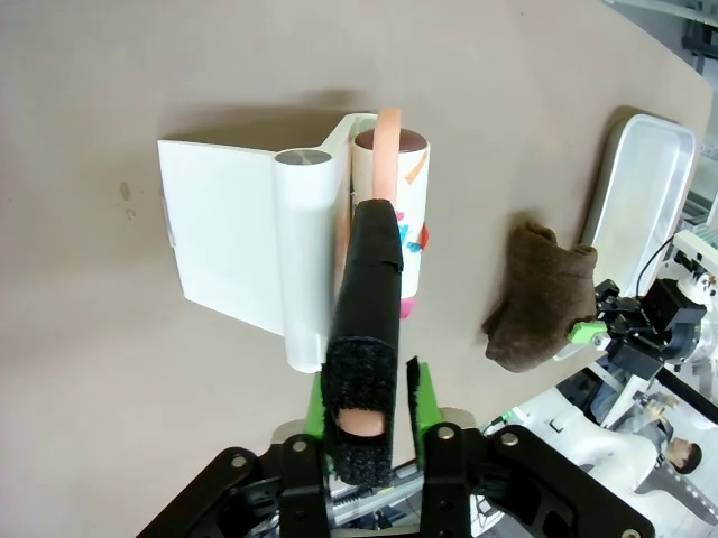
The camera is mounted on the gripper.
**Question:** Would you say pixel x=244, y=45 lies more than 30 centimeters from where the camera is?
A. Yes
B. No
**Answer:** B. No

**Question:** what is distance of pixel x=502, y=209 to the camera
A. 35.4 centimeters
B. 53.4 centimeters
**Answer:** A. 35.4 centimeters

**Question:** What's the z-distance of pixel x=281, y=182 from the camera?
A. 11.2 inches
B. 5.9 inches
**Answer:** B. 5.9 inches

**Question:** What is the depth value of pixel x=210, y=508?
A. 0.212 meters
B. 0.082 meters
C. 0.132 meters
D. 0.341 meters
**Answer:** B. 0.082 meters

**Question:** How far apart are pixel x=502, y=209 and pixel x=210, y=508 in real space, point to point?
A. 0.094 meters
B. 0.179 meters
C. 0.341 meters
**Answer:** C. 0.341 meters

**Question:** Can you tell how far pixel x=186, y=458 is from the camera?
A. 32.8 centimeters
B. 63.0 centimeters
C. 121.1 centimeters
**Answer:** A. 32.8 centimeters

